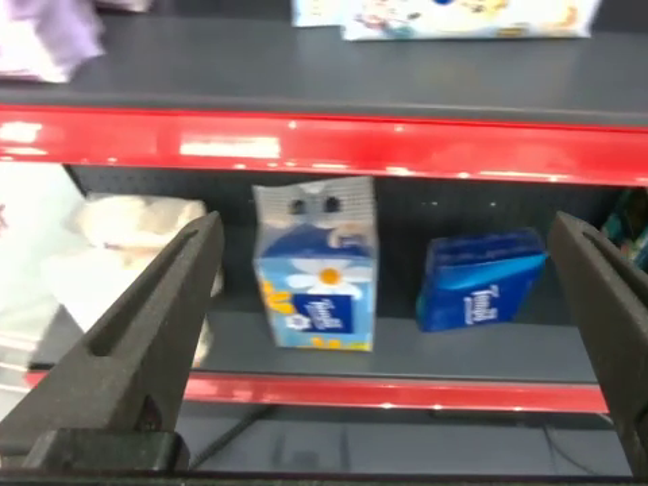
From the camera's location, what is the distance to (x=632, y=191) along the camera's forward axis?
0.614 meters

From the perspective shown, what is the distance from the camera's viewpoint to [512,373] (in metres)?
0.600

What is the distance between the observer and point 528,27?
0.354m

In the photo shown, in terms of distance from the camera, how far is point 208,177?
74.0 centimetres

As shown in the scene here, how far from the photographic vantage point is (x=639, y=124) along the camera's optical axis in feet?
0.946

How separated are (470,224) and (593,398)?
1.061ft

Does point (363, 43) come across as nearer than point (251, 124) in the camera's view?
No

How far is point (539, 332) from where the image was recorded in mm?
638

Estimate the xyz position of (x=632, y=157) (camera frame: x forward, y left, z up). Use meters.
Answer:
(0.288, -0.207, 0.058)

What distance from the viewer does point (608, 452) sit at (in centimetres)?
87.0

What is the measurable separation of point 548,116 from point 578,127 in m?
0.020

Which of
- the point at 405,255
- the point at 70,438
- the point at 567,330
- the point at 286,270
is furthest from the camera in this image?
the point at 405,255

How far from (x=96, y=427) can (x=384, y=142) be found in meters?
0.261

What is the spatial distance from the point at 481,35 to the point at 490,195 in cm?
39.8

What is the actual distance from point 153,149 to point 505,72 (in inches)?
10.43

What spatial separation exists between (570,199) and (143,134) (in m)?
0.660

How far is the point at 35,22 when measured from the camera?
31.1 cm

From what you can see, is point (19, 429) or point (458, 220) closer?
point (19, 429)

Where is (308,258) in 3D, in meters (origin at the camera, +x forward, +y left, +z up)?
(0.495, 0.016, -0.018)

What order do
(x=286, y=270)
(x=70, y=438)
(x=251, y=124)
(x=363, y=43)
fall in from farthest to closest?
(x=286, y=270)
(x=363, y=43)
(x=251, y=124)
(x=70, y=438)

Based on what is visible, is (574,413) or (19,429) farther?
(574,413)

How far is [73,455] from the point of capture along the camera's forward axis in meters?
0.066

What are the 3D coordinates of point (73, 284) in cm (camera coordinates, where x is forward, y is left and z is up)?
(55.4, 29.9, -5.0)
